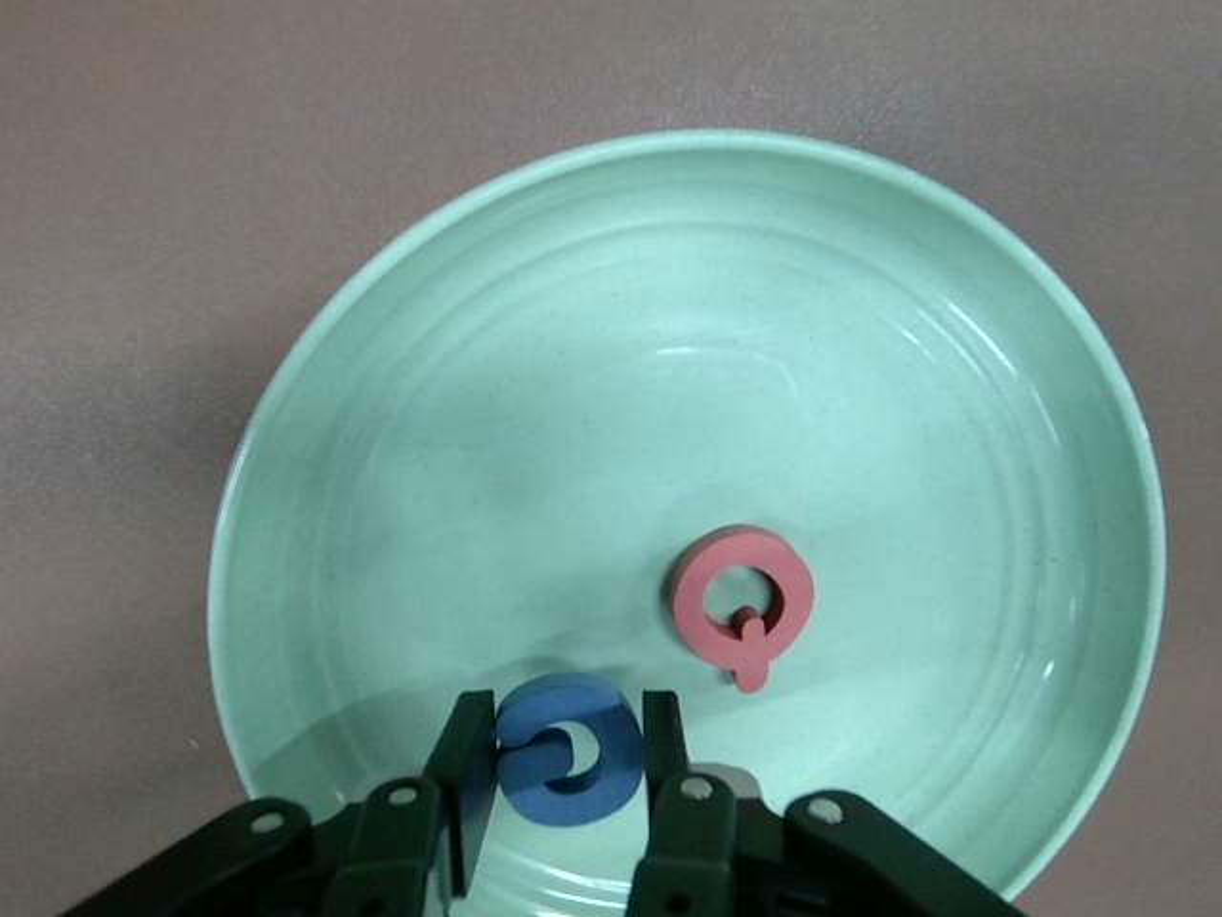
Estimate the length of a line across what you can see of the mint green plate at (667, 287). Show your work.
Physical size ≈ 18.6 cm
Edges: (241, 442), (1163, 546)
Apparent size = √((1163 - 241)² + (546 - 442)²) = 928 px
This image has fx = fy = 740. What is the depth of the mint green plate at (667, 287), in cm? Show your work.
Depth = focal length × physical size / apparent size = 740 × 18.6 / 928 = 14.8 cm
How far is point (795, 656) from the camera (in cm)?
18.0
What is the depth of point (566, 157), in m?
0.134
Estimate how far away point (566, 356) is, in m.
0.161
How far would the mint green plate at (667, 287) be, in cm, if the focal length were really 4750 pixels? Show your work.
Depth = focal length × physical size / apparent size = 4750 × 18.6 / 928 = 95.2 cm
